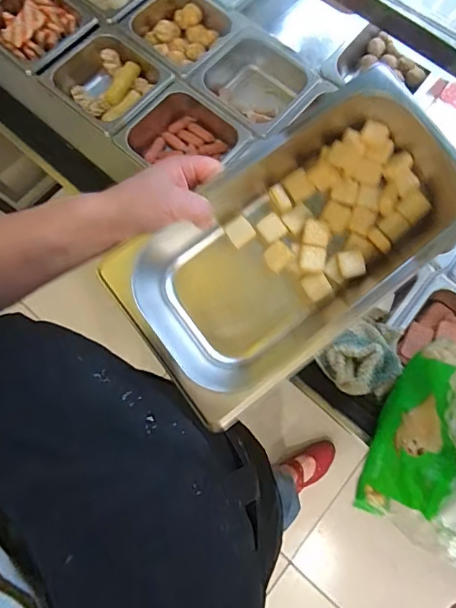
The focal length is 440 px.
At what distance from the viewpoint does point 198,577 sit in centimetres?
27.7

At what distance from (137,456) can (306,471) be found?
44.82 inches

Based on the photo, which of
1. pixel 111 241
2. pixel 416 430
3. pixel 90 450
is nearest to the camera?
pixel 90 450

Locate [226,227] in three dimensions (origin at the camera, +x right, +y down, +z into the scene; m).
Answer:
(0.002, -0.078, 0.428)

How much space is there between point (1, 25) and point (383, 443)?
37.95 inches

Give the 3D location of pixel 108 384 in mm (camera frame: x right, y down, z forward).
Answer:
(-78, 52, 332)

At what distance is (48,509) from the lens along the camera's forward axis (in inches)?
9.74

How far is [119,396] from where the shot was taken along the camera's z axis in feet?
1.084

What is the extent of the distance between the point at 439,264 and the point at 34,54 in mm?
800

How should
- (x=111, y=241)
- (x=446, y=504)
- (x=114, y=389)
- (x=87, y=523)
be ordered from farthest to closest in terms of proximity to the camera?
(x=446, y=504) > (x=111, y=241) > (x=114, y=389) > (x=87, y=523)

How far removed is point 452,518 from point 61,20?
96.7 centimetres

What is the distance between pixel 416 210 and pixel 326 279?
0.116 meters

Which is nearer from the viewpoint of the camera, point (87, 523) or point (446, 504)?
point (87, 523)

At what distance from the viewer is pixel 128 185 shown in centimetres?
36.9

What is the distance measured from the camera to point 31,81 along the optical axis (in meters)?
0.757

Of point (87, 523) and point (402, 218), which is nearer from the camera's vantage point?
point (87, 523)

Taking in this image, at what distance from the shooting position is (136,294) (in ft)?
1.239

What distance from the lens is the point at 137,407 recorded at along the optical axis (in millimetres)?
337

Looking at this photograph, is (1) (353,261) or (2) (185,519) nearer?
(2) (185,519)

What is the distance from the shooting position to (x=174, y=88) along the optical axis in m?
0.728

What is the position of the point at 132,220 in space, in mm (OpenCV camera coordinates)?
(-75, -71, 369)

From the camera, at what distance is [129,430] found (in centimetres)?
31.4

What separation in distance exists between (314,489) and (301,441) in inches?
5.28
